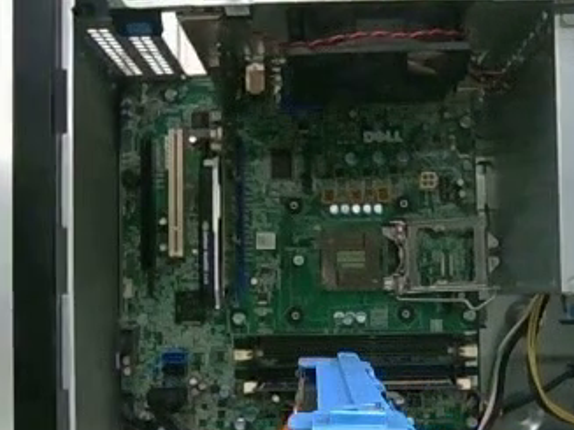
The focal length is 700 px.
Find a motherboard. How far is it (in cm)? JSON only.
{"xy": [292, 236], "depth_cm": 47.5}
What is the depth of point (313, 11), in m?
0.329
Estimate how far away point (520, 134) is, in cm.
39.7
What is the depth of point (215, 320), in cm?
47.4
